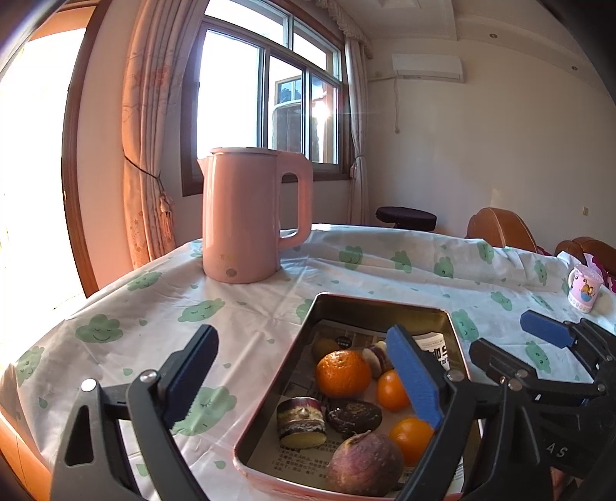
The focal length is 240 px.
### What is the depth value of the tin located at 379,305? Answer in a sentence.
The tin located at 379,305 lies at roughly 0.242 m from the camera.

### How far back from the lens is point 380,406? Tell me briefly.
The camera's distance to point 380,406 comes out to 0.165 m.

### Depth reading at point 395,108? Answer in a sentence.
From the viewpoint of this photo, point 395,108 is 2.021 m away.

